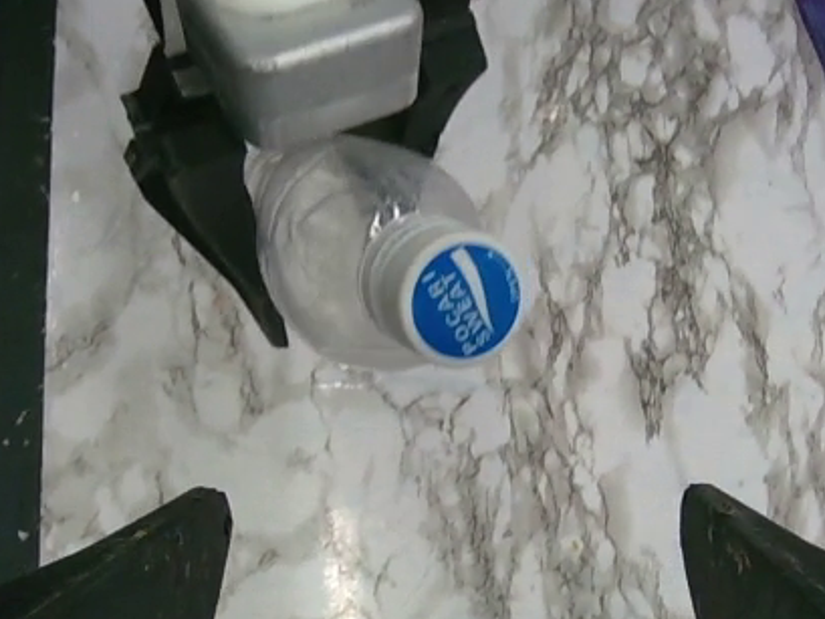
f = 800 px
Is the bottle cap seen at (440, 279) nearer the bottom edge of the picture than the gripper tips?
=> No
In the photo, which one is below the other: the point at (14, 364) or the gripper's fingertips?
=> The gripper's fingertips
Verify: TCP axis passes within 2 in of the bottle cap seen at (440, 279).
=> Yes
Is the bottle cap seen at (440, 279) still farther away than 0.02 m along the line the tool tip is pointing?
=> Yes
